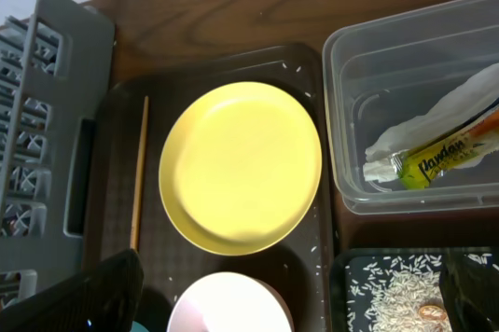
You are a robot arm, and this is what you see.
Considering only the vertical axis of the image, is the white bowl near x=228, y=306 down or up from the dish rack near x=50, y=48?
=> down
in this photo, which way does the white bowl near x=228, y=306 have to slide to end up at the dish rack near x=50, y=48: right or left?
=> left
